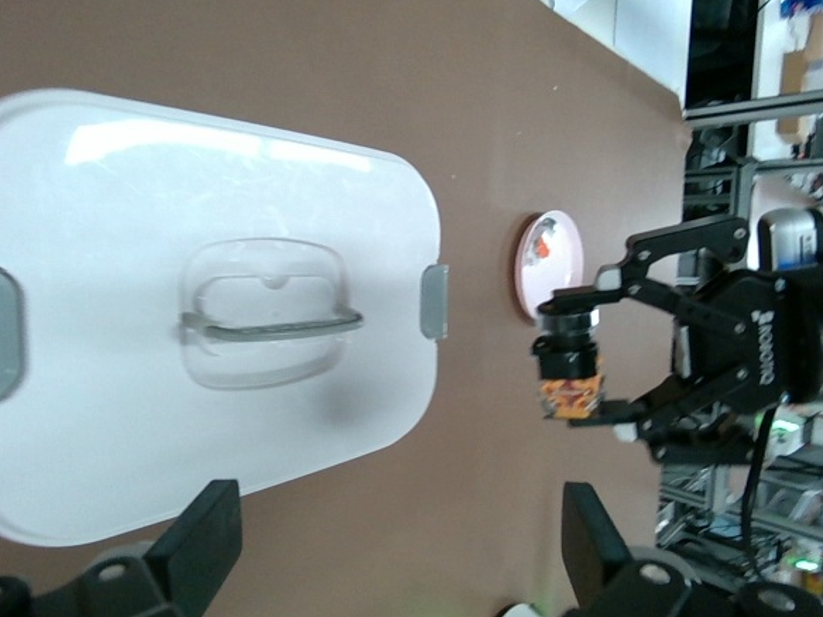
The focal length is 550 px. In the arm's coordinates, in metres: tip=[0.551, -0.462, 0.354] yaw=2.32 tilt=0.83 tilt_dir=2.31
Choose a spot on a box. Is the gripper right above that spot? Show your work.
Box: pixel (106, 425)
Going straight down, the gripper lands at: (143, 397)
Gap right in the image ≈ -0.019 m
Gap up in the image ≈ -0.011 m
Image right, in the arm's axes = (cos(yaw), sin(yaw)) = (cos(2.32), sin(2.32)) = (-0.681, 0.732)
Image up, in the arm's axes = (-sin(yaw), cos(yaw)) = (-0.732, -0.681)
Move = gap right × image right + gap up × image up = -0.019 × (-0.681, 0.732) + (-0.011) × (-0.732, -0.681) = (0.021, -0.006) m
Goal = tip + move = (0.551, -0.462) + (0.021, -0.006) = (0.572, -0.468) m
Length of the move = √(0.021² + (-0.006)²) = 0.022 m
Lined up (within 0.02 m)? 0.022 ≥ 0.02, so no
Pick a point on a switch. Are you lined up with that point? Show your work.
Switch: pixel (566, 377)
Going straight down, the gripper lands at: (143, 397)
Gap right in the image ≈ 0.168 m
Gap up in the image ≈ 0.005 m
Image right, in the arm's axes = (cos(yaw), sin(yaw)) = (cos(2.32), sin(2.32)) = (-0.681, 0.732)
Image up, in the arm's axes = (-sin(yaw), cos(yaw)) = (-0.732, -0.681)
Move = gap right × image right + gap up × image up = 0.168 × (-0.681, 0.732) + 0.005 × (-0.732, -0.681) = (-0.118, 0.120) m
Goal = tip + move = (0.551, -0.462) + (-0.118, 0.120) = (0.433, -0.342) m
Length of the move = √((-0.118)² + 0.120²) = 0.168 m
Lined up (within 0.02 m)? 0.168 ≥ 0.02, so no
